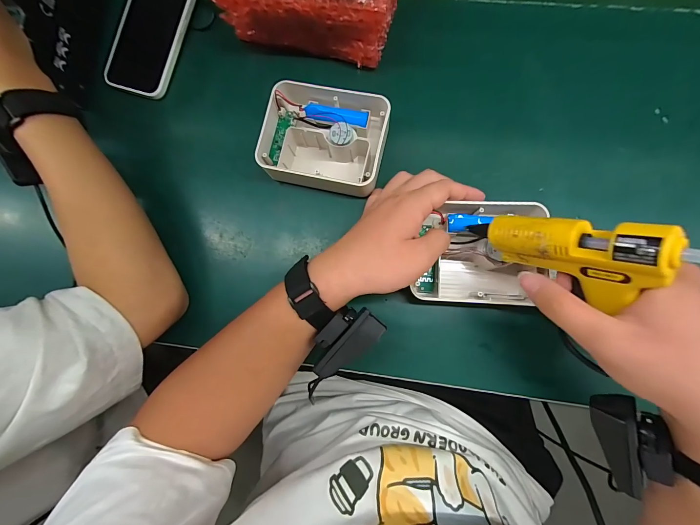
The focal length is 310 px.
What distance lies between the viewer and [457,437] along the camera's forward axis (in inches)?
14.57

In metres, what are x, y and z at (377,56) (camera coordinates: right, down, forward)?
(0.031, -0.232, 0.354)

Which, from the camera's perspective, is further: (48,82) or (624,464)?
(48,82)

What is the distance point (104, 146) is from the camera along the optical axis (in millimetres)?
386

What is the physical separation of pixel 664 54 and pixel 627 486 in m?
0.436

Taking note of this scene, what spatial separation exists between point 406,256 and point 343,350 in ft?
0.315

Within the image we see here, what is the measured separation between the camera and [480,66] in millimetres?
362

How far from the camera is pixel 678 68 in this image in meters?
0.347

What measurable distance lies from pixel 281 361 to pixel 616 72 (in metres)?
0.475

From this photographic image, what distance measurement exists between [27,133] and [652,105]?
0.617 meters

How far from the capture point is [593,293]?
0.231m

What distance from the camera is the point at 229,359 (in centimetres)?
27.4

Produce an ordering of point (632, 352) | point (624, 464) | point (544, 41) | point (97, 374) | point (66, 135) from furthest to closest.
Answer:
point (544, 41)
point (66, 135)
point (97, 374)
point (624, 464)
point (632, 352)

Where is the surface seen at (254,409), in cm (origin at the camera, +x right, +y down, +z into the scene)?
(-9.0, 13.7, 29.3)

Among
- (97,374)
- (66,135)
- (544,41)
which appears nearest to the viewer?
(97,374)

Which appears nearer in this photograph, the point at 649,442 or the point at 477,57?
the point at 649,442

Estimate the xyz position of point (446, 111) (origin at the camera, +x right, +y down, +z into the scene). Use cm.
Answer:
(11.3, -17.7, 36.7)

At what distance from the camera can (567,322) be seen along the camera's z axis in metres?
0.223

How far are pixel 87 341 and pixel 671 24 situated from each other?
66.6cm

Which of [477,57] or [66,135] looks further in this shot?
[477,57]

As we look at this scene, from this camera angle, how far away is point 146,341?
0.301 m

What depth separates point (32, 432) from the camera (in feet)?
0.822

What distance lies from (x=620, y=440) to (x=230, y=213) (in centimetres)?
41.2
